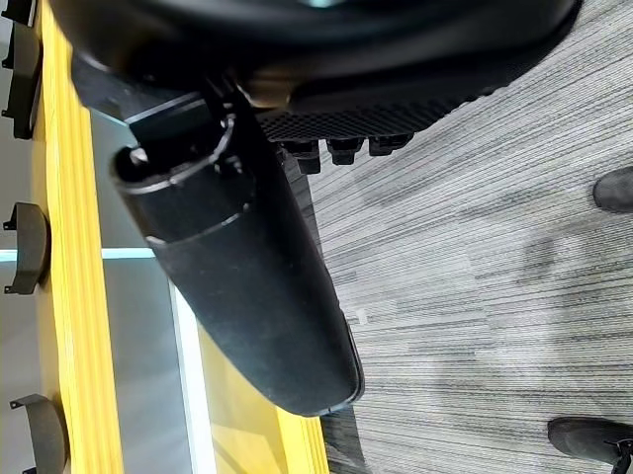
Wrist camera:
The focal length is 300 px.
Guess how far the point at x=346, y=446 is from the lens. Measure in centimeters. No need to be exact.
Estimated at 84cm.
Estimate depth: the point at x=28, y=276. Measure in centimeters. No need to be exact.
Maybe 49cm.
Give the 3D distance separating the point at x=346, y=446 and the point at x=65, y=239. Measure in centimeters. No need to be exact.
About 83cm apart.
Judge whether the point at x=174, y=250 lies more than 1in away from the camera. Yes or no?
yes
